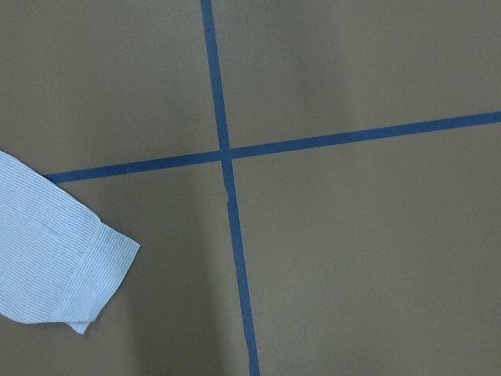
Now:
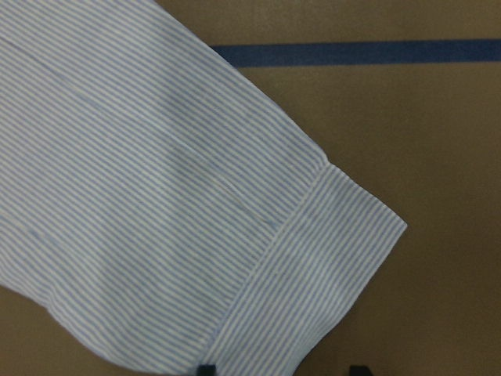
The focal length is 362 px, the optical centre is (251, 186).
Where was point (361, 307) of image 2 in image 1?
[124, 283]
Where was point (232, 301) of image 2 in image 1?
[65, 288]
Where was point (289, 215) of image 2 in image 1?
[87, 248]
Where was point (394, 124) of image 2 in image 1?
[127, 202]
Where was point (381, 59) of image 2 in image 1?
[118, 174]
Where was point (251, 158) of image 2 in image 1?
[68, 225]
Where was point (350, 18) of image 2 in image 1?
[102, 157]
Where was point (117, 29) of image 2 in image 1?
[0, 173]
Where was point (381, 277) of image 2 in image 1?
[131, 269]
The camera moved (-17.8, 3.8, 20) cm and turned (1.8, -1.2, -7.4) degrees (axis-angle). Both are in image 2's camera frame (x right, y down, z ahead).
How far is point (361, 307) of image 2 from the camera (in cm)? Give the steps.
Match in image 1: (124, 283)
Lens distortion: small
Corrected for the turn = (124, 283) rotated by (-1.8, 1.2, 7.4) degrees = (119, 278)
Disparity in x = 119 − 361 = -242 px
Pixels from centre = 119 − 251 = -132 px
Depth = (focal length × move right − pixels from centre × move ahead) ÷ disparity = (362 × (-17.8) − (-132) × 20) ÷ (-242) = (-6443.6 − (-2640)) ÷ (-242) = -3803.6 ÷ (-242) = 15.7 cm
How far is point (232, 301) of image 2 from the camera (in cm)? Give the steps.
Match in image 1: (65, 288)
Lens distortion: small
Corrected for the turn = (65, 288) rotated by (-1.8, 1.2, 7.4) degrees = (61, 275)
Disparity in x = 61 − 232 = -171 px
Pixels from centre = 61 − 251 = -190 px
Depth = (focal length × move right − pixels from centre × move ahead) ÷ disparity = (362 × (-17.8) − (-190) × 20) ÷ (-171) = (-6443.6 − (-3800)) ÷ (-171) = -2643.6 ÷ (-171) = 15.5 cm
